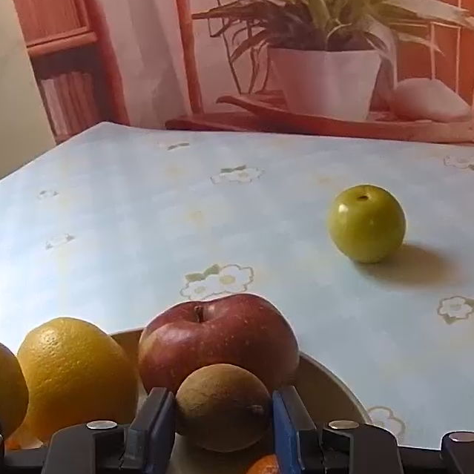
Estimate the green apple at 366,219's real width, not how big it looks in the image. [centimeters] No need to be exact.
5 cm
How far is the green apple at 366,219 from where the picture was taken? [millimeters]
314 mm
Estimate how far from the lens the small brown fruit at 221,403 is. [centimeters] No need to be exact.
14 cm
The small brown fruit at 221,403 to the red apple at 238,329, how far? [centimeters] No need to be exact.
7 cm
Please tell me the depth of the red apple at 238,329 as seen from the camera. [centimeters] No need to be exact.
20 cm
